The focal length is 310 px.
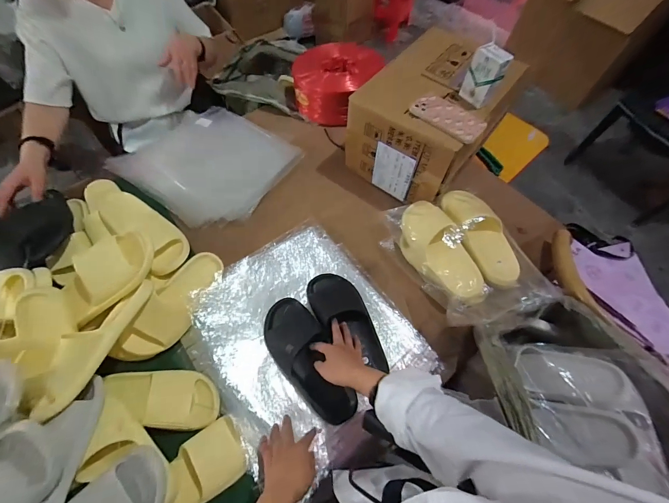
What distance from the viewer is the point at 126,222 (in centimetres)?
69.8

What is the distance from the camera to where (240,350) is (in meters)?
0.645

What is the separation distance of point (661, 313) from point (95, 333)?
4.038ft

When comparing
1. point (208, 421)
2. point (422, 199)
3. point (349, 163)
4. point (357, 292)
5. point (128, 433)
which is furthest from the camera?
point (349, 163)

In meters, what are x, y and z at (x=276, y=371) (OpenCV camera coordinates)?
(-0.118, 0.243, 0.640)

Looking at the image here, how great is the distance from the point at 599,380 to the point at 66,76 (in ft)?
4.728

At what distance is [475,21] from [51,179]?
217.0 centimetres

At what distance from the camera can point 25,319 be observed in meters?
0.561

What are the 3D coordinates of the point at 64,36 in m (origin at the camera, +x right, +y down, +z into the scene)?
(-0.703, -0.558, 0.819)

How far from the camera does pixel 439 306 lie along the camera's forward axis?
2.317 ft

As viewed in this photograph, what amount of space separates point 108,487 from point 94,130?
105.9cm

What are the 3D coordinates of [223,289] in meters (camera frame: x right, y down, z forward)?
(-0.246, 0.084, 0.697)

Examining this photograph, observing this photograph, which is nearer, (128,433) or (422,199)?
(128,433)

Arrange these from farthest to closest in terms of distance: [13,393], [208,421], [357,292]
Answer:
[357,292]
[208,421]
[13,393]

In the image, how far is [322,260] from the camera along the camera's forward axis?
0.752 meters

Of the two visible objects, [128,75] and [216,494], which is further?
[128,75]

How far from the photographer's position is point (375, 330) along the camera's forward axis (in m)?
0.682

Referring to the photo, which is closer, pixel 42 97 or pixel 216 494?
pixel 216 494

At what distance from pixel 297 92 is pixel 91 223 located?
642mm

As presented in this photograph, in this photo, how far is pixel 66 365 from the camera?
0.510 meters

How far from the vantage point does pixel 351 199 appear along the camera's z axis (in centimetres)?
90.0

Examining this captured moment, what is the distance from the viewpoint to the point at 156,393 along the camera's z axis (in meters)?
0.581

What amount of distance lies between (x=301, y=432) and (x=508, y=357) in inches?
16.30
